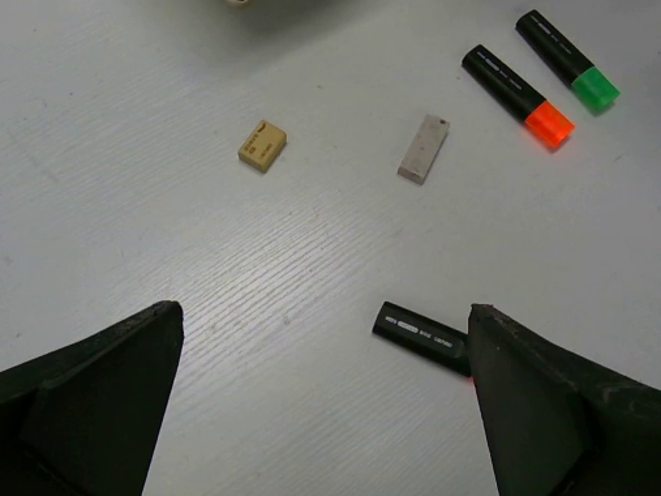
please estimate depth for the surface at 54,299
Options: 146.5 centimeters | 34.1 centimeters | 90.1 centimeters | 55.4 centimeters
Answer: 34.1 centimeters
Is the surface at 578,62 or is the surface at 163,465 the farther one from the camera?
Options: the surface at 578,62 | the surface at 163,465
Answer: the surface at 578,62
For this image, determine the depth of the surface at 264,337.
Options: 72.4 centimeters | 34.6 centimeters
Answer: 34.6 centimeters
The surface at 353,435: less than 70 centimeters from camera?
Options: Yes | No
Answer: Yes
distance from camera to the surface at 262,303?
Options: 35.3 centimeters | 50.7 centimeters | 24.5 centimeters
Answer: 35.3 centimeters
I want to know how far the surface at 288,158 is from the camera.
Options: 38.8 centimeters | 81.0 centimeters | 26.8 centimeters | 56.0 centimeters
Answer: 38.8 centimeters
